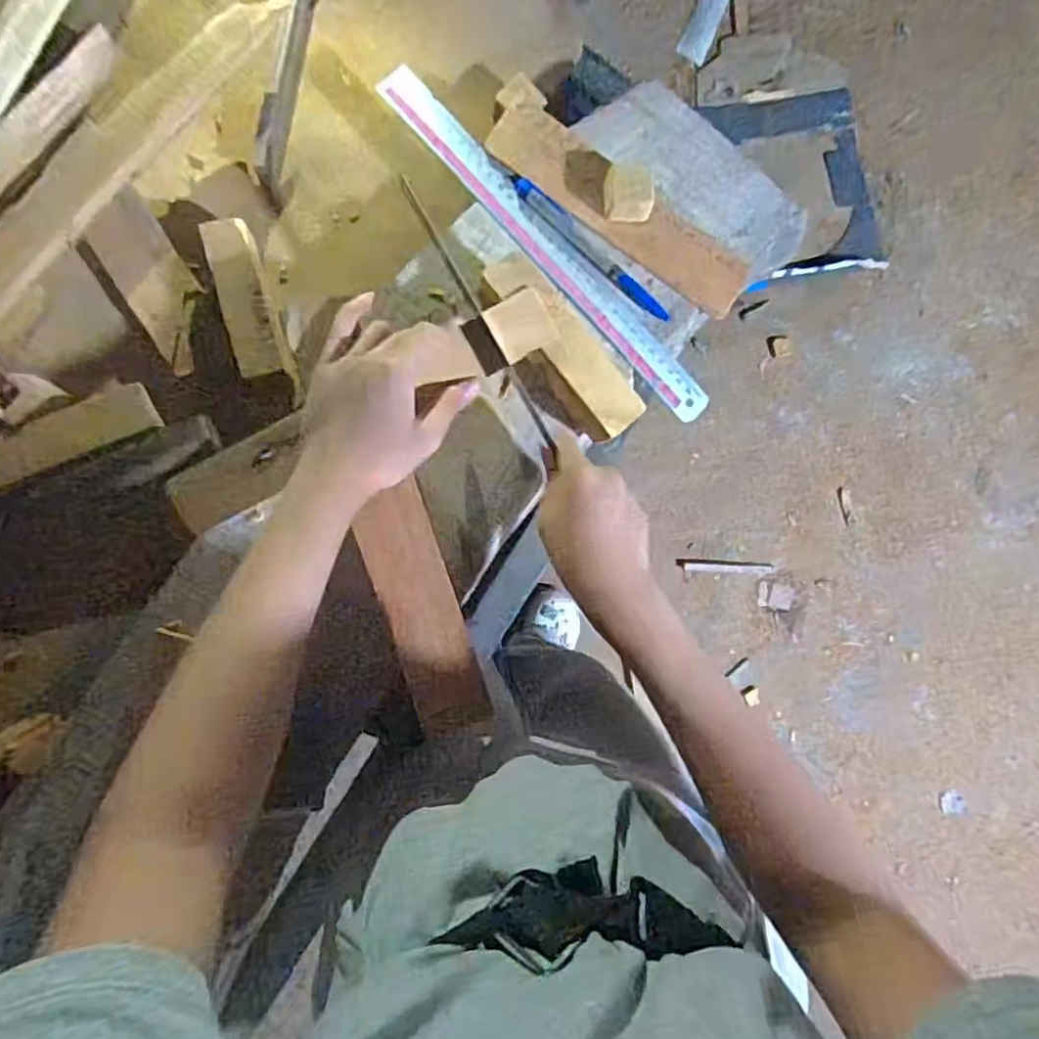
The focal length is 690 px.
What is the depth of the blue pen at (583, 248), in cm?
50.7
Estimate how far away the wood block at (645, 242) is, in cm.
51.2
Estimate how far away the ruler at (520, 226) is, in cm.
50.8
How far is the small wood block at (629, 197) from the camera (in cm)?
49.2
